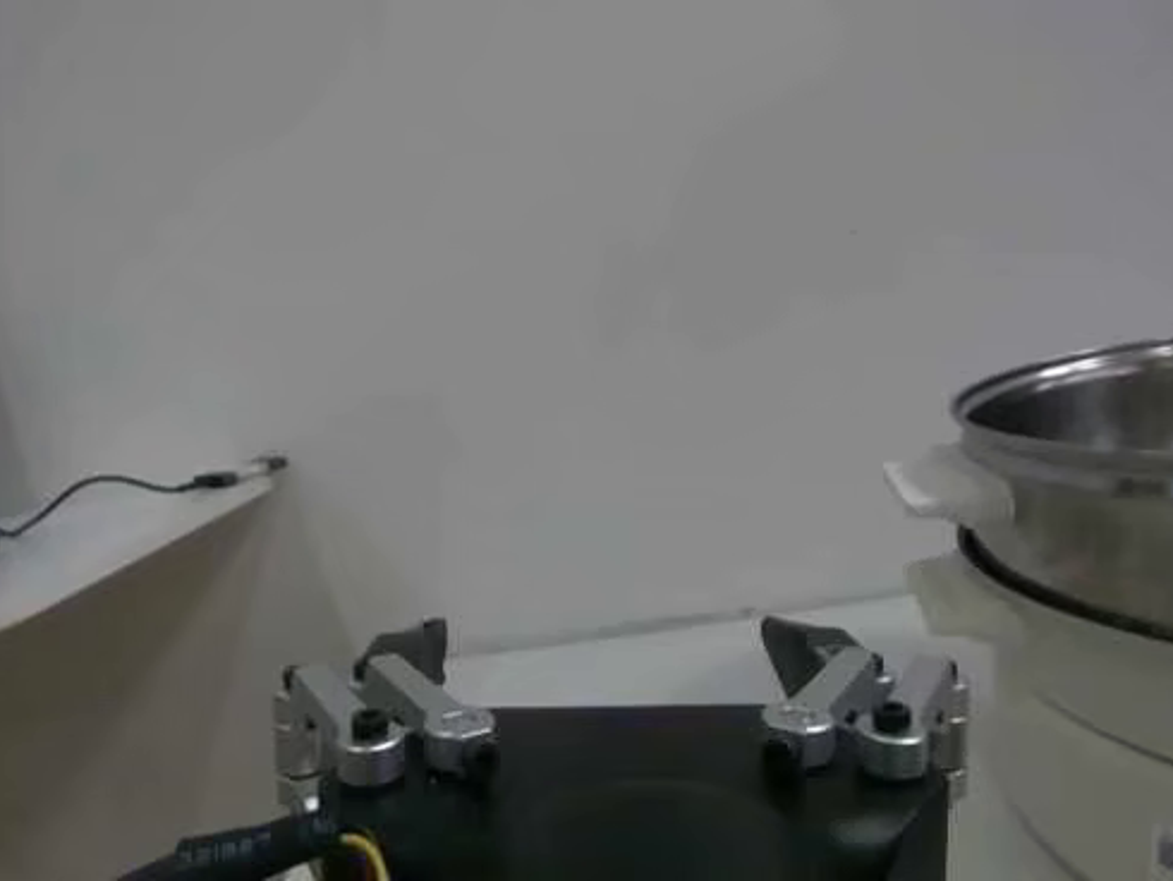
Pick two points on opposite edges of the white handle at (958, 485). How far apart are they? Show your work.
True size ≈ 6.2 cm
Edge pixels: (884, 470), (1010, 496)
Size in pixels = √((1010 - 884)² + (496 - 470)²) = 129 px
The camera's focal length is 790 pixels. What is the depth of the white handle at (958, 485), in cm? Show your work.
Distance from the camera = focal length · true size / size in pixels = 790 · 6.2 / 129 = 38.0 cm
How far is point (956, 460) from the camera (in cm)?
37.9
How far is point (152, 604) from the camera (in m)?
0.768
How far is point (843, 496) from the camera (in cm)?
69.5
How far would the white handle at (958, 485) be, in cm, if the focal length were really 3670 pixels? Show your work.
Distance from the camera = focal length · true size / size in pixels = 3670 · 6.2 / 129 = 176.4 cm
